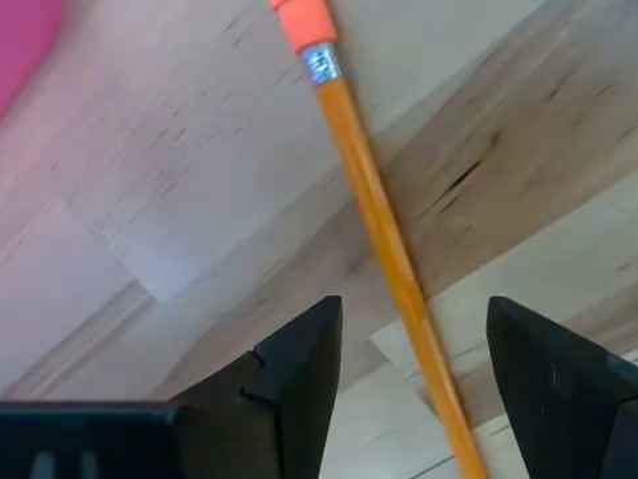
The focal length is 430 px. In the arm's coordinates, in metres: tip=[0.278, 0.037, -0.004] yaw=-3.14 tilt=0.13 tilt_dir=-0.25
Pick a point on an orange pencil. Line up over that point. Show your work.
Orange pencil: pixel (382, 225)
Where the gripper would land: (424, 302)
Error right in the picture: about -0.012 m
Error up in the picture: about 0.022 m
Picture right, in the arm's axes = (cos(yaw), sin(yaw)) = (cos(-3.14), sin(-3.14)) = (-1.000, -0.002)
Picture up, in the arm's axes = (-sin(yaw), cos(yaw)) = (0.002, -1.000)
Move = error right * picture right + error up * picture up = -0.012 * (-1.000, -0.002) + 0.022 * (0.002, -1.000) = (0.012, -0.022) m
Goal = tip + move = (0.278, 0.037) + (0.012, -0.022) = (0.290, 0.015) m
Length of the move = sqrt(0.012^2 + (-0.022)^2) = 0.025 m
Already lined up (within 0.02 m)? 0.025 >= 0.02, so no
